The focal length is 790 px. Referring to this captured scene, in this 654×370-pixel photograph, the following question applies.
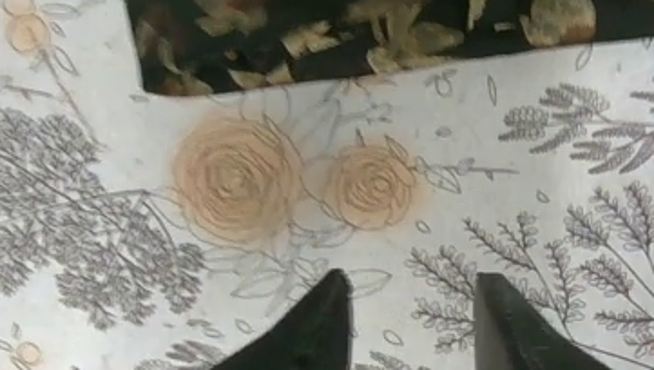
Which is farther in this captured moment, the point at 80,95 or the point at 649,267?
the point at 80,95

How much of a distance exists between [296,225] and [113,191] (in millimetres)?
58

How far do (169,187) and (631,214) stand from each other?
143 millimetres

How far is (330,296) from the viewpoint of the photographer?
0.13m

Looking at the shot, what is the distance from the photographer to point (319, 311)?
120mm

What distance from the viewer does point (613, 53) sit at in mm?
225

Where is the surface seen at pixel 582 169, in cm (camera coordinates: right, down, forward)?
(7.8, -0.5, 23.0)

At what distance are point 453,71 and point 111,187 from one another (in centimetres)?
11.2

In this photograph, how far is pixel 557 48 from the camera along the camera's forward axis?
0.23 metres

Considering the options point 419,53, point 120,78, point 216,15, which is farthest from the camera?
point 120,78

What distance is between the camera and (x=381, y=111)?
23.8 centimetres

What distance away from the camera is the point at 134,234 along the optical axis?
255 millimetres

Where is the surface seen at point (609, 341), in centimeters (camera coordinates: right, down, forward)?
(8.8, 4.9, 23.6)

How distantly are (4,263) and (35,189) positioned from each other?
2.7 centimetres

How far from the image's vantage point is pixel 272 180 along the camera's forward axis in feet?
0.81

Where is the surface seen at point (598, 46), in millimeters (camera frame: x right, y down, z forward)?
(81, -41, 225)

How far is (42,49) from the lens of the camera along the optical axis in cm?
25.1

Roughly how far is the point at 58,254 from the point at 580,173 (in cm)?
16.6

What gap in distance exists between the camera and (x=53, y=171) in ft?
0.84

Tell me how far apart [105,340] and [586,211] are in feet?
0.52

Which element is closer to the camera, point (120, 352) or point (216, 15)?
point (216, 15)

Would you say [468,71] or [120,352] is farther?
[120,352]

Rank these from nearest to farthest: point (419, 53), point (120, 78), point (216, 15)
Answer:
point (216, 15), point (419, 53), point (120, 78)
